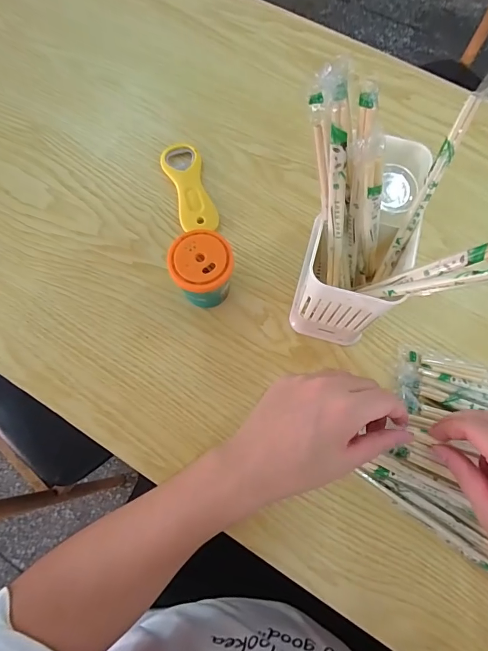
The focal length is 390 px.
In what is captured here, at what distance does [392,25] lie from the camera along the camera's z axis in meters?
1.474

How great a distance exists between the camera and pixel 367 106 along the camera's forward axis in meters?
0.233

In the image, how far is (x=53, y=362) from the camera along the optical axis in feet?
1.299

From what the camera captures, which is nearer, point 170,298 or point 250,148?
point 170,298

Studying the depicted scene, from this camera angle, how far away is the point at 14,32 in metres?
0.537

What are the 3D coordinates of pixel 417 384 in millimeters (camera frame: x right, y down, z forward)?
(169, 57, 379)

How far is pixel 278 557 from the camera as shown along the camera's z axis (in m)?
0.344

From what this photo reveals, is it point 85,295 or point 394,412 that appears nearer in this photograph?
point 394,412

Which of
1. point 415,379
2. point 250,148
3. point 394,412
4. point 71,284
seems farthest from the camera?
point 250,148

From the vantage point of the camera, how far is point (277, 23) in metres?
0.536

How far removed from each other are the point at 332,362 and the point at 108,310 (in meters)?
0.240

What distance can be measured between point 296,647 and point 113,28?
0.757 meters

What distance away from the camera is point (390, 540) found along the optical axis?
1.154ft

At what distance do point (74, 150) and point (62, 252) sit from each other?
13.7 cm

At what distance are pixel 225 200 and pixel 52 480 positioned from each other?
1.857 feet

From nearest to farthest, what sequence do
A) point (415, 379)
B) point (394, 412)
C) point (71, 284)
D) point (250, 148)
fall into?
point (394, 412), point (415, 379), point (71, 284), point (250, 148)

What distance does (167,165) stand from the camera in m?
0.456

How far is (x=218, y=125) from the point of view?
48.1 cm

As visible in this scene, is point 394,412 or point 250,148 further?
point 250,148

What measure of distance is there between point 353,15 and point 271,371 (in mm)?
1666

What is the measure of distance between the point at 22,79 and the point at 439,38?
157.9 centimetres

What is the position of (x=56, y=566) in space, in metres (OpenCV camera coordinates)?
(-0.142, 0.183, 0.295)

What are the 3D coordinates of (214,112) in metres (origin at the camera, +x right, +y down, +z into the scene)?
(-0.037, -0.266, 0.485)
